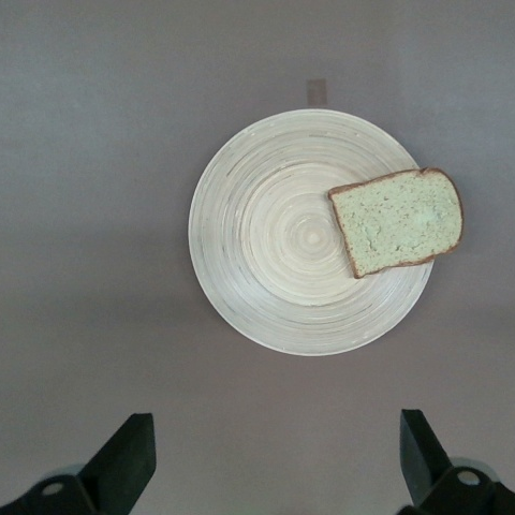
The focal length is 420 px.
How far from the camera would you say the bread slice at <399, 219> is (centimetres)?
About 48.5 centimetres.
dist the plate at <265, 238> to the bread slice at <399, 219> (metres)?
About 0.169 metres.
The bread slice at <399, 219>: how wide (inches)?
About 5.5 inches.
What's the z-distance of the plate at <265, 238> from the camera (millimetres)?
About 533 millimetres.
